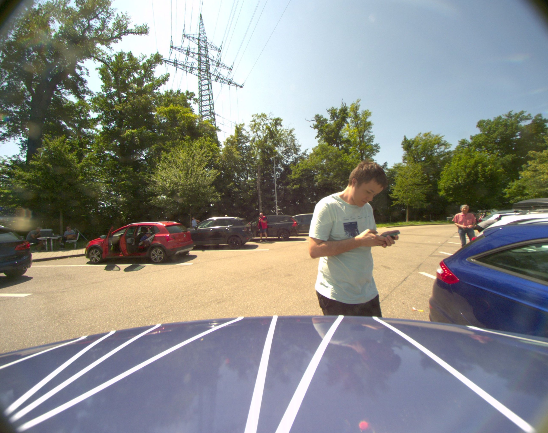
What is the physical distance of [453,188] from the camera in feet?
82.2

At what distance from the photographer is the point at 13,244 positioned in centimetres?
541

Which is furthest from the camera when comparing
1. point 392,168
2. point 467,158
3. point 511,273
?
point 392,168

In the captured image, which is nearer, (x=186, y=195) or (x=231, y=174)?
(x=186, y=195)

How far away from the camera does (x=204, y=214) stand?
2168cm

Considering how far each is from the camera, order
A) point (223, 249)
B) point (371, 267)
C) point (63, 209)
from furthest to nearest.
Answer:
point (63, 209) > point (223, 249) > point (371, 267)

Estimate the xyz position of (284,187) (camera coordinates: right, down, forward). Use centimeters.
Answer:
(172, -470, 3219)

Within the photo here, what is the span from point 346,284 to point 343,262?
141 millimetres

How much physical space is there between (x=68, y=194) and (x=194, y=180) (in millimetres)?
7876

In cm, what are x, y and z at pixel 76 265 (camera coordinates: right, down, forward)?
(-780, 194, 770)

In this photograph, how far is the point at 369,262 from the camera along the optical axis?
1188 mm

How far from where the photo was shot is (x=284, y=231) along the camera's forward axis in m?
12.2

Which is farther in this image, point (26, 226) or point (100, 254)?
point (26, 226)

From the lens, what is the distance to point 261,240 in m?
12.0

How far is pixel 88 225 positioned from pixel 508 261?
26.3m

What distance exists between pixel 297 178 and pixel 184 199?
49.6 feet

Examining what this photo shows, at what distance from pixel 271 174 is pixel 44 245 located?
76.8 feet

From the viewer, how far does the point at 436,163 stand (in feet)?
129

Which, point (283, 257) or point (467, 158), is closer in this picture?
point (283, 257)

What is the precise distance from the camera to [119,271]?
6.46 meters

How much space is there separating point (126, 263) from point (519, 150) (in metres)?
73.8

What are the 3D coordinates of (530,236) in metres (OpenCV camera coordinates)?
(4.10, 0.32, 3.07)

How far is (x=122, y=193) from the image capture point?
21.9 metres
